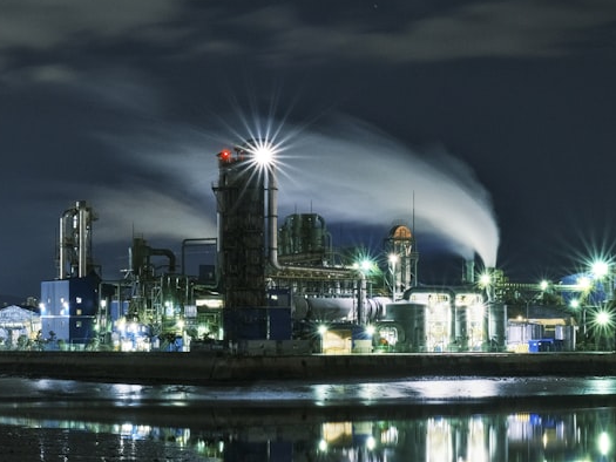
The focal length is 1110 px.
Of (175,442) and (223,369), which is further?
(223,369)

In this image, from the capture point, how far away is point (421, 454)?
30.9 meters

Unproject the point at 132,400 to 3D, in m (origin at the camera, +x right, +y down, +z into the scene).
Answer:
(-8.78, 8.46, 54.91)

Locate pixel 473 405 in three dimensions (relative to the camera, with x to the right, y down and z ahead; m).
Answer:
(7.74, 8.19, 52.42)

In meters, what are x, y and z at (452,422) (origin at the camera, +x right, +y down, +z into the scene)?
(5.56, 7.42, 43.07)

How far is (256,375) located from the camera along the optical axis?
77348 mm

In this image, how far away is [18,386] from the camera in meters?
70.0

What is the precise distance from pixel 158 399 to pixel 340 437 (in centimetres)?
2162

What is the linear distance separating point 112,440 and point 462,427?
13.6 m

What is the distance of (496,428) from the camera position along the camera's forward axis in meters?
40.2

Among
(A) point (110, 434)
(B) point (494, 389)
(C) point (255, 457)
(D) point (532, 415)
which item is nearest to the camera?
(C) point (255, 457)

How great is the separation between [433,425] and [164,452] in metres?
14.2

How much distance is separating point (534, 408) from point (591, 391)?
53.9ft

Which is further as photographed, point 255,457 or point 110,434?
point 110,434

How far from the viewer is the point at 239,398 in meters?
56.1

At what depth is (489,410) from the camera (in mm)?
49625

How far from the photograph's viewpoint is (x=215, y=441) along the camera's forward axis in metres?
34.2

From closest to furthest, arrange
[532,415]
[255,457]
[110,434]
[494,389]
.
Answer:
[255,457]
[110,434]
[532,415]
[494,389]

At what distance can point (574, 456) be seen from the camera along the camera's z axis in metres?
30.6

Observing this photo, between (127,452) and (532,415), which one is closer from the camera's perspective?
(127,452)

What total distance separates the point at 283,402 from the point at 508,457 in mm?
23442

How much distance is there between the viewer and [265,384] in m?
72.1

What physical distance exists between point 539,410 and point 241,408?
43.8 ft
